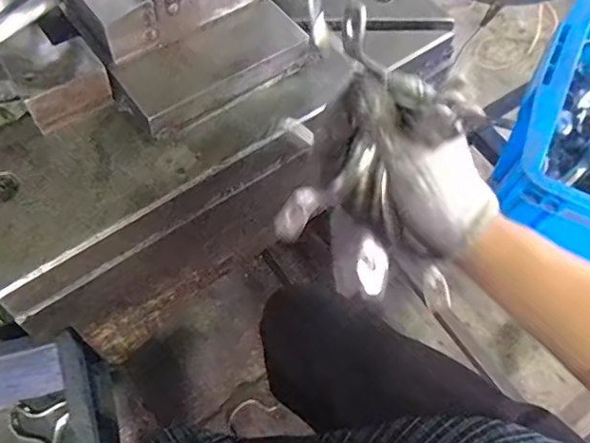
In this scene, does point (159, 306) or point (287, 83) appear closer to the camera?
point (287, 83)

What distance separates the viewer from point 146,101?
39.0 centimetres

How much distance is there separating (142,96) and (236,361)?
821 mm

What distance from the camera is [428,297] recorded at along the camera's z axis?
32.6cm

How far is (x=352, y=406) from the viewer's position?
0.50 m

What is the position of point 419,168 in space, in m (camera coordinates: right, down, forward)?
(0.068, -0.029, 0.300)

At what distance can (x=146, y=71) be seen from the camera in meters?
0.40

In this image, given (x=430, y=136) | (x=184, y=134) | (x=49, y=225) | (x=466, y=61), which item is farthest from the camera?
(x=466, y=61)

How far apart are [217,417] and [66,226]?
76.5 centimetres

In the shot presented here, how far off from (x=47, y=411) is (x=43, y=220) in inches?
11.76

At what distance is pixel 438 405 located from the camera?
489 mm

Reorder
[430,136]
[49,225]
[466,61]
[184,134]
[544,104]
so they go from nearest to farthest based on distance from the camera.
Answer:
[430,136]
[49,225]
[184,134]
[544,104]
[466,61]

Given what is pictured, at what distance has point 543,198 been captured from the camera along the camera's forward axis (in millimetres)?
534

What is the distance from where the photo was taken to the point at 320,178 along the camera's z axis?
345 mm

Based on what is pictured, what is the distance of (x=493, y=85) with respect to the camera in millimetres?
1539

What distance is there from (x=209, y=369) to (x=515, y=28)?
50.70 inches

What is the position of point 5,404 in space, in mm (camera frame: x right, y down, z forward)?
(-306, 193, 554)

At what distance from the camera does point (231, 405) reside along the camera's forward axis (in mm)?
1058

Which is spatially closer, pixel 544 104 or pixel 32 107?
pixel 32 107

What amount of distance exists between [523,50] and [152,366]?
129.9 centimetres

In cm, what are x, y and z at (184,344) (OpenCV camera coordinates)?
(-22.3, 24.9, 108.3)

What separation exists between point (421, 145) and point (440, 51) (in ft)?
0.80

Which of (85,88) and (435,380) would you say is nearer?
(85,88)
